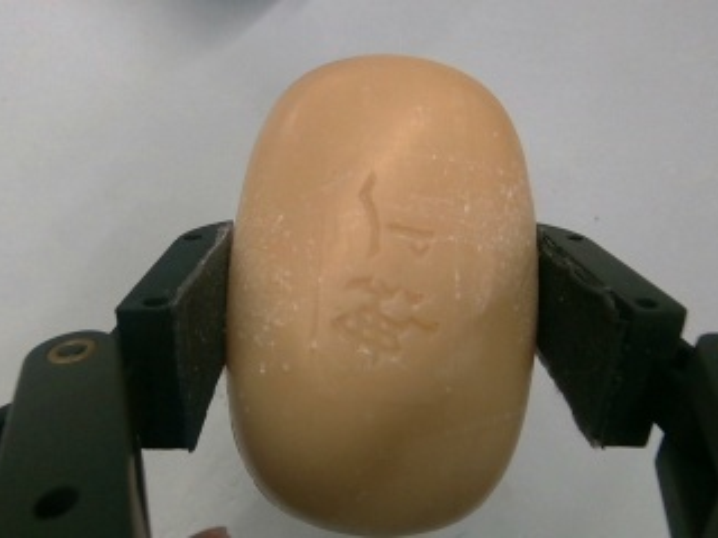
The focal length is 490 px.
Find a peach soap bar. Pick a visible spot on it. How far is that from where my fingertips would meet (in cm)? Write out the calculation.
Where the fingertips would meet: at (369, 248), depth: about 10.8 cm
Peach soap bar: at (382, 326), depth: about 7.7 cm
Forward = object depth - fingertip depth = 7.7 - 10.8 = -3.1 cm
Right of the fingertips: about 0.1 cm
Down from the fingertips: about 1.4 cm
Total distance = sqrt(forward^2 + right^2 + down^2) = sqrt((-3.1)^2 + 0.1^2 + 1.4^2) = 3.4 cm
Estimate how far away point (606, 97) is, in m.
0.206
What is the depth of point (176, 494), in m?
0.169
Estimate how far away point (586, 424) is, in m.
0.081
